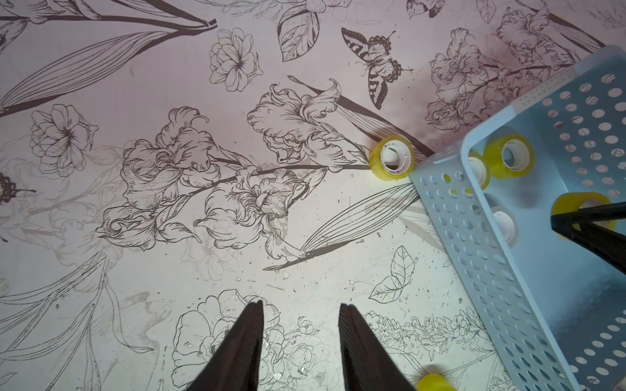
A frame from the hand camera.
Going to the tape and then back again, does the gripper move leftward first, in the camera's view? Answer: No.
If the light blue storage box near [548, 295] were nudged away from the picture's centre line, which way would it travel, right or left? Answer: Right.
